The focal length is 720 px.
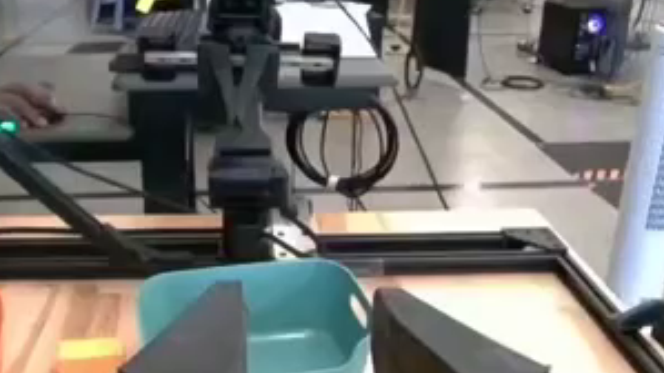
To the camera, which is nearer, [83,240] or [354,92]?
[83,240]

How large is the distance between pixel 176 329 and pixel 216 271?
613 millimetres

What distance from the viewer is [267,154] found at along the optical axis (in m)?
0.798

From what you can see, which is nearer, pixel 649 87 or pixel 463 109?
pixel 649 87

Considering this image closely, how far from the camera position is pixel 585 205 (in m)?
3.151

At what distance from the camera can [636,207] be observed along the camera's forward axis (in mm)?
2217

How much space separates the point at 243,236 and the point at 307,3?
836 mm

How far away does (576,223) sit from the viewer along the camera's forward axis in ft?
9.785

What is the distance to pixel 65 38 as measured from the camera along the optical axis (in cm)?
399.5

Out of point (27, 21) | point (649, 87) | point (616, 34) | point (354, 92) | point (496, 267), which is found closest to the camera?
point (496, 267)

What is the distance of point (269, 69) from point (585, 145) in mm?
3480

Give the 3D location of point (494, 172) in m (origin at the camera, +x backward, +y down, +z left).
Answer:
(-3.463, -0.066, -0.738)

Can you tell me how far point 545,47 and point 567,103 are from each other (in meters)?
0.714

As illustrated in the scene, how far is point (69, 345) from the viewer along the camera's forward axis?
2.111 ft

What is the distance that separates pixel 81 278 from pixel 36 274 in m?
0.052

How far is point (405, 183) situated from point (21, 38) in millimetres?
2286

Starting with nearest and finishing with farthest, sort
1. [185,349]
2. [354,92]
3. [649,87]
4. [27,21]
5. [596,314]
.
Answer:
1. [185,349]
2. [596,314]
3. [354,92]
4. [649,87]
5. [27,21]

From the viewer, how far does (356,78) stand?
1142 millimetres

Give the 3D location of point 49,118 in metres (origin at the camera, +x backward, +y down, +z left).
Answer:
(-1.144, -0.112, 0.469)

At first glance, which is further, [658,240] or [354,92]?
[658,240]

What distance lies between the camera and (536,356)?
0.733 meters

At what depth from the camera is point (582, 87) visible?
4.903m

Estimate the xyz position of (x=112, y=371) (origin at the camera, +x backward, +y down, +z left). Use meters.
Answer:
(-0.642, 0.171, 0.204)
